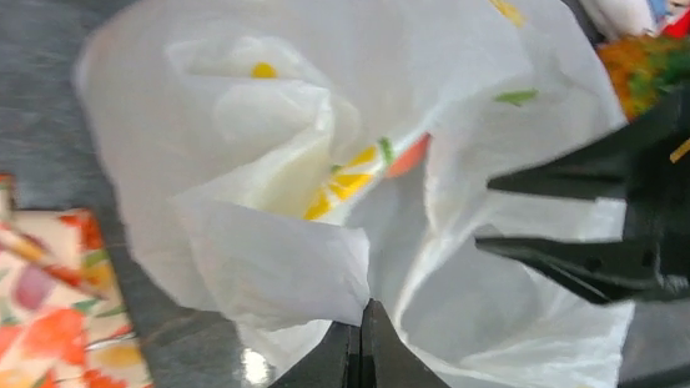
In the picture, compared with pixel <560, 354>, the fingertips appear higher.
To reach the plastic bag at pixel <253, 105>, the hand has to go left.
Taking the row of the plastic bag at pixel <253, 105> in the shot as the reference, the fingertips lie below it.
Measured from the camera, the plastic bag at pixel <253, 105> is 0.214 metres away.
